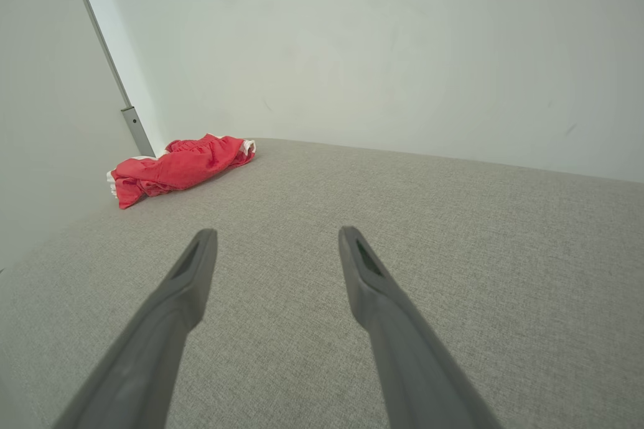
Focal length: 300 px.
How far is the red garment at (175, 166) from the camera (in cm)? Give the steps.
Real size: about 20.1 cm
Opposite edges: (115, 190), (243, 140)
Size in the image = sqrt((243 - 115)^2 + (190 - 140)^2) = 137 px
Distance from the camera = focal length * real size / size in the image = 300 * 20.1 / 137 = 44.0 cm
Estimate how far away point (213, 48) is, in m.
0.763
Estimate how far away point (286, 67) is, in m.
0.662
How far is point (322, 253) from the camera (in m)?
0.265
